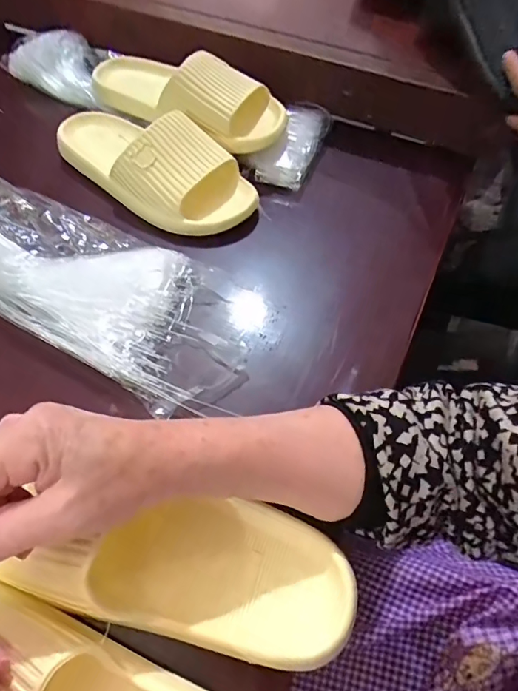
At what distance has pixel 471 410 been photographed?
315mm

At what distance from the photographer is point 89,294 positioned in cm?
40.7

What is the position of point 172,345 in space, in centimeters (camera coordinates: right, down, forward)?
(-7.4, 0.0, 40.5)

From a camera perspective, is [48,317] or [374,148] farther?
[374,148]

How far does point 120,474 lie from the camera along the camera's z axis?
228mm

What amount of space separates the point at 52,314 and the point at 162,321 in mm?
92

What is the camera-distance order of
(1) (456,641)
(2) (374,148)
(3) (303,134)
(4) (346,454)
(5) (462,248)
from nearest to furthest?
(4) (346,454), (1) (456,641), (3) (303,134), (2) (374,148), (5) (462,248)

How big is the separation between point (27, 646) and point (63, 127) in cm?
50.9

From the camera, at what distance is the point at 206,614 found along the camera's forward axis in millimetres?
292

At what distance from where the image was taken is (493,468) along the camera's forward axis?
293mm

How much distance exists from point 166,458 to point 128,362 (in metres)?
0.160

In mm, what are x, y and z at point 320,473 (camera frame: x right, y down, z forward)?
(37, 77, 284)

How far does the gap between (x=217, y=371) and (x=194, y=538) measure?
136 mm

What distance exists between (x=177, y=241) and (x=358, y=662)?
45.4cm

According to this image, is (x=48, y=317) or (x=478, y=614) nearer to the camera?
(x=48, y=317)

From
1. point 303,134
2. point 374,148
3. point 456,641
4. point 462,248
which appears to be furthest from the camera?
point 462,248

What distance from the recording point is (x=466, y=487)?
0.297m

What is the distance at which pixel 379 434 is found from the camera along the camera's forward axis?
29.3 cm

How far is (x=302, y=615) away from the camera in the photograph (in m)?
0.283

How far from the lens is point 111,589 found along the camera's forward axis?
0.948 feet

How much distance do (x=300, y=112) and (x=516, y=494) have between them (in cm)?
47.5

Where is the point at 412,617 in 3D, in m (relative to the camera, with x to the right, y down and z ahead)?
(0.149, 0.264, 0.458)

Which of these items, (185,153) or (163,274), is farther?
(185,153)
